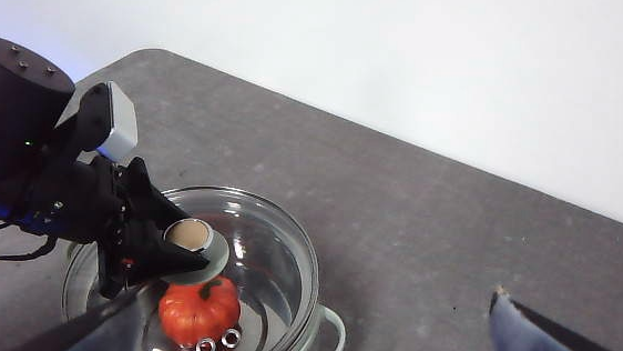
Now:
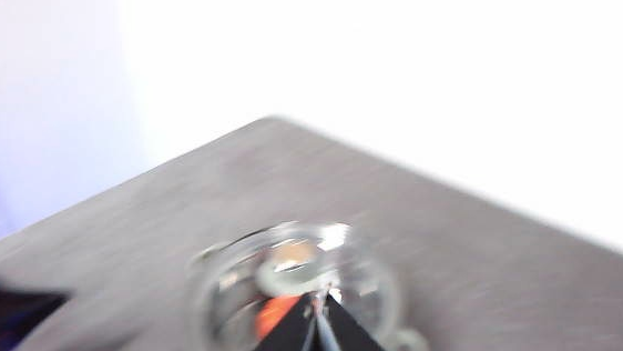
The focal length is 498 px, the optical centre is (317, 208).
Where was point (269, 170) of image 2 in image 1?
[155, 114]
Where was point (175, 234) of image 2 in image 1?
hidden
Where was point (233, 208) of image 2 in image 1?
hidden
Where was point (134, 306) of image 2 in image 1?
out of view
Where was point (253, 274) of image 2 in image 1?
hidden
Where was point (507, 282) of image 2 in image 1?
[421, 229]
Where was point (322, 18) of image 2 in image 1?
out of view
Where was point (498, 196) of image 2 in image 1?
[407, 133]
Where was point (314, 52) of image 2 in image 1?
out of view
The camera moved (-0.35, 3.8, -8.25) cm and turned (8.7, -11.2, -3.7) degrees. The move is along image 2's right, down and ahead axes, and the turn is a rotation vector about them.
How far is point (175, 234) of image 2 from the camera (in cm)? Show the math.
Match in image 1: hidden, so can't triangulate
Estimated depth ≈ 84.3 cm
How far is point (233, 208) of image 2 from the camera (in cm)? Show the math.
Match in image 1: hidden, so can't triangulate
Estimated depth ≈ 89.3 cm
